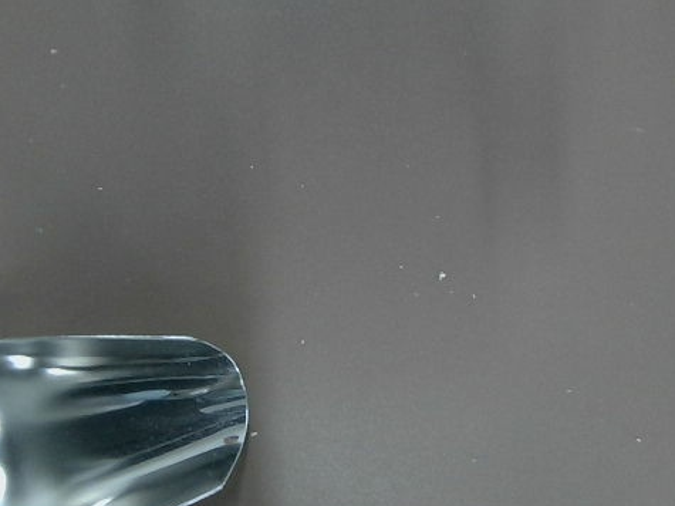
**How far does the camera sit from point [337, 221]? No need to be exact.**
30cm.

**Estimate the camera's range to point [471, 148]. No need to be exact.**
30cm.

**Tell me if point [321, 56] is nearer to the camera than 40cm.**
Yes.

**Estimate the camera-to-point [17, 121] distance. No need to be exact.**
30cm.

